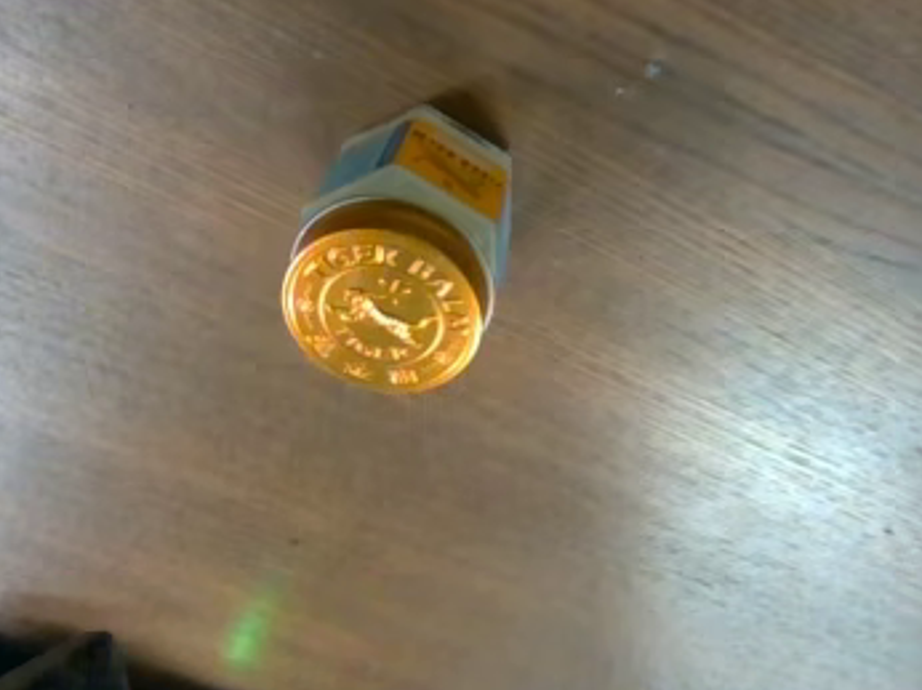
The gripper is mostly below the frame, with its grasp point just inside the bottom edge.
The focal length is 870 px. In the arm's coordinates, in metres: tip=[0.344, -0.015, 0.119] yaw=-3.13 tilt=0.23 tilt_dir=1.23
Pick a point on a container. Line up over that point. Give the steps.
Container: pixel (390, 286)
Spot straight below the gripper: (601, 164)
Gap right in the image: about -0.036 m
Gap up in the image: about -0.002 m
Image right, in the arm's axes = (cos(yaw), sin(yaw)) = (cos(-3.13), sin(-3.13)) = (-1.000, -0.012)
Image up, in the arm's axes = (-sin(yaw), cos(yaw)) = (0.012, -1.000)
Move = gap right * image right + gap up * image up = -0.036 * (-1.000, -0.012) + (-0.002) * (0.012, -1.000) = (0.036, 0.002) m
Target = tip + move = (0.344, -0.015) + (0.036, 0.002) = (0.380, -0.013) m
Length of the move = sqrt(0.036^2 + 0.002^2) = 0.036 m
Lined up to begin with (within 0.02 m)? 0.036 >= 0.02, so no
